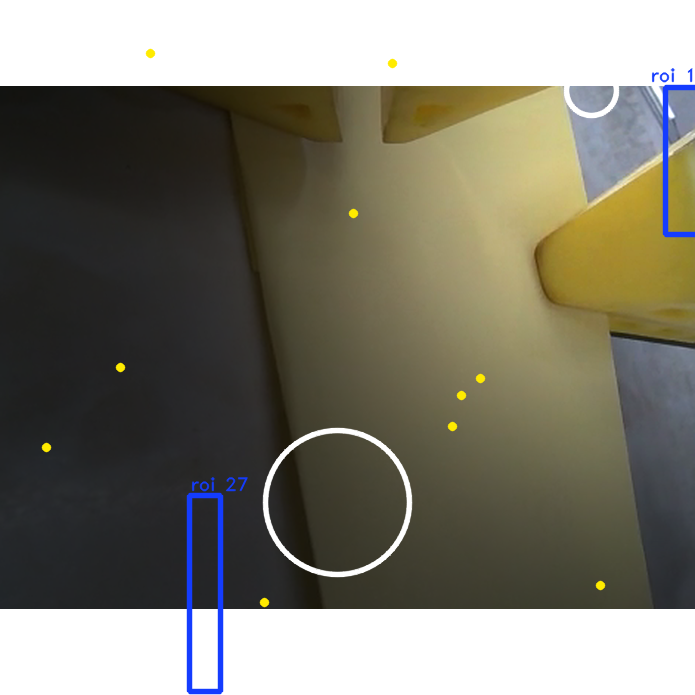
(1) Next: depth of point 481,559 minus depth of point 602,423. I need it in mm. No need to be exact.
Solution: -51 mm
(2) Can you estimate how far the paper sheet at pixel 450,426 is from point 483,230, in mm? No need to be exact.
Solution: 48 mm
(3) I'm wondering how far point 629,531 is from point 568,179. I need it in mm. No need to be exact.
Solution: 101 mm
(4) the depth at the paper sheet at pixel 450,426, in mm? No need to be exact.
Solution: 98 mm
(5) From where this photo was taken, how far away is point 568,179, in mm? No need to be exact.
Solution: 172 mm
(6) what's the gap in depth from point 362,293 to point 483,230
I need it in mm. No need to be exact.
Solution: 36 mm
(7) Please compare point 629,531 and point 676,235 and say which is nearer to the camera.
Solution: point 676,235
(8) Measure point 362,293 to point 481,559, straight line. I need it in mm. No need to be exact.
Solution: 48 mm
